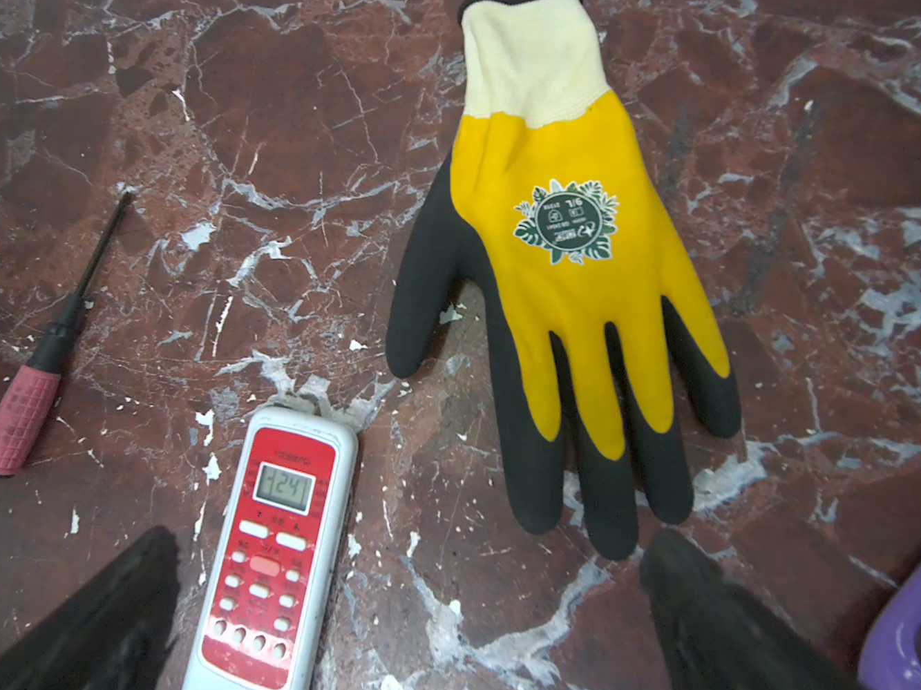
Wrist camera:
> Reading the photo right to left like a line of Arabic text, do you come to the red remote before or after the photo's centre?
after
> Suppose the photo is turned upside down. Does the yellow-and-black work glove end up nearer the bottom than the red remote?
yes
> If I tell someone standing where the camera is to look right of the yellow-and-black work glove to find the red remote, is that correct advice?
no
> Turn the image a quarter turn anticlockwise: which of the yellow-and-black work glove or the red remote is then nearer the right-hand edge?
the red remote
